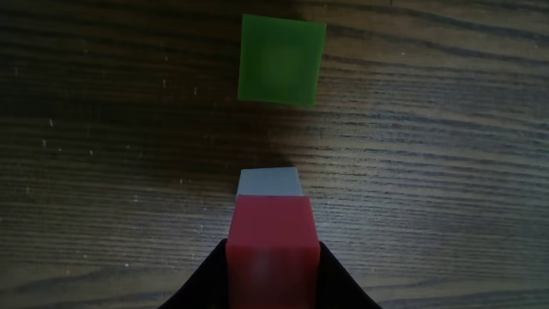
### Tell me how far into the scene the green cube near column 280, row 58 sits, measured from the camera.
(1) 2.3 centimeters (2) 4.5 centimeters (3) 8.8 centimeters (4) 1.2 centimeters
(3)

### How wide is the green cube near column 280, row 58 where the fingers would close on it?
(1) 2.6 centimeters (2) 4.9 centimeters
(1)

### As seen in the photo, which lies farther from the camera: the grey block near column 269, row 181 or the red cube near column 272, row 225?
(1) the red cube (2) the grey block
(2)

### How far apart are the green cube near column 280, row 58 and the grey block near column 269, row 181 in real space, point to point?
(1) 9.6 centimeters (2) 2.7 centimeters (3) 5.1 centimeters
(3)

